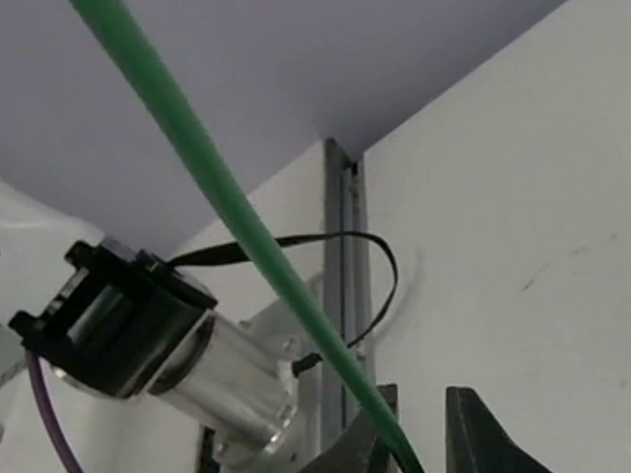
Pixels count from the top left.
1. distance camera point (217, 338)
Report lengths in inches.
17.3
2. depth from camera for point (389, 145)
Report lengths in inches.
24.4
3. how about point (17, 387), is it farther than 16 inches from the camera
Yep.
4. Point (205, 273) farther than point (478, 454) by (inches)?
24.0
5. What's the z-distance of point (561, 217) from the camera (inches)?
15.9
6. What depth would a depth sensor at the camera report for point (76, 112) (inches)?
27.2
